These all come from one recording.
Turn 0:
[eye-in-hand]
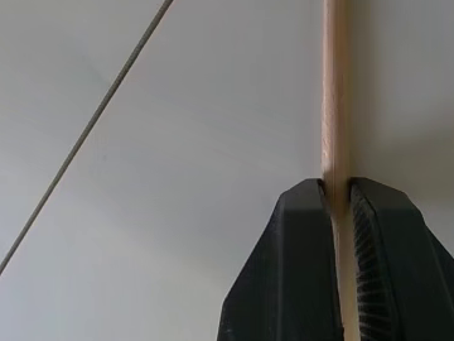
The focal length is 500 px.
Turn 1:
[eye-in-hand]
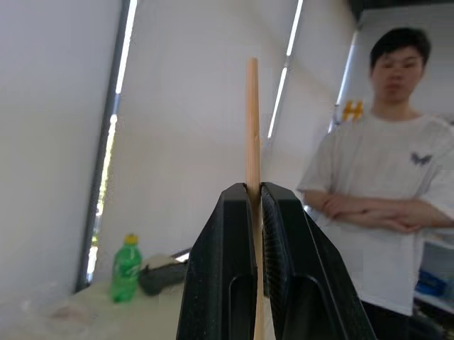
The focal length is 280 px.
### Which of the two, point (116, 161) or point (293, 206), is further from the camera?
point (116, 161)

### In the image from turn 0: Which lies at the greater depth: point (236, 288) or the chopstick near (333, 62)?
chopstick near (333, 62)

